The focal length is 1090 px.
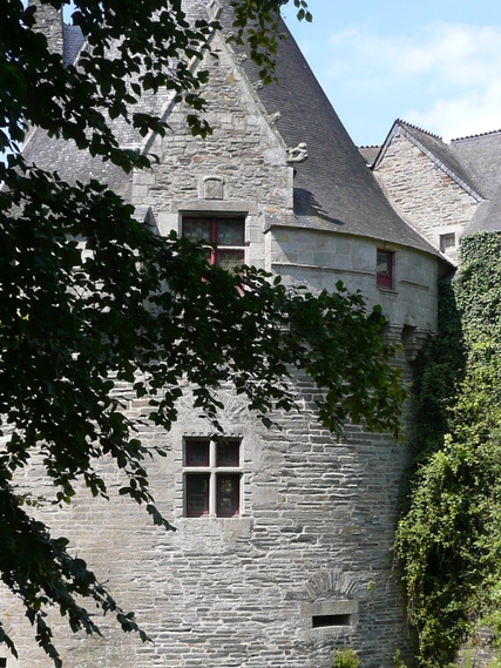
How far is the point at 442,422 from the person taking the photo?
14585mm

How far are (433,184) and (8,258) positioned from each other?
11.2 meters

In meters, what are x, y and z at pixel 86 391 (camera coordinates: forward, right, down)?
(6.08, -0.91, 0.32)

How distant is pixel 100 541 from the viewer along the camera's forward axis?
1281 centimetres

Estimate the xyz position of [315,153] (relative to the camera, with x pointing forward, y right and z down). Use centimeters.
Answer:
(1434, 84, -231)

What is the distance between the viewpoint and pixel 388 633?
13604 mm

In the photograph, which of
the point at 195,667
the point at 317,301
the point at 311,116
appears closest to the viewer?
the point at 317,301

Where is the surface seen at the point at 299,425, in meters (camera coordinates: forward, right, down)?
(13.22, 0.60, 1.12)

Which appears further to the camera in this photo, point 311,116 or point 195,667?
point 311,116

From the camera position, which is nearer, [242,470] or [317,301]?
[317,301]

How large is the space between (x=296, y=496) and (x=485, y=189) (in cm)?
600

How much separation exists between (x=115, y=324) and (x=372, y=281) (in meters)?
7.70

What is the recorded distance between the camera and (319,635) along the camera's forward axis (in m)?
12.9

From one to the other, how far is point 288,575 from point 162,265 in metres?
6.84

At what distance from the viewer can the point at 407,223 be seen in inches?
646

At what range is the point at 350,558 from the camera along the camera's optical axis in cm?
1329

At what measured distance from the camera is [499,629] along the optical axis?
13.5m

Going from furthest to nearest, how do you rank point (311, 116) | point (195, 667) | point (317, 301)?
point (311, 116), point (195, 667), point (317, 301)

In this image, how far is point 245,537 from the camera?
12.8 meters

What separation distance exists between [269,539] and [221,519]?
2.07 ft

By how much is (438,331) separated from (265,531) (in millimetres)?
4127

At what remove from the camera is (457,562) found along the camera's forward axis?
1415 centimetres

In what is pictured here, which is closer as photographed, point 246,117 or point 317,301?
point 317,301
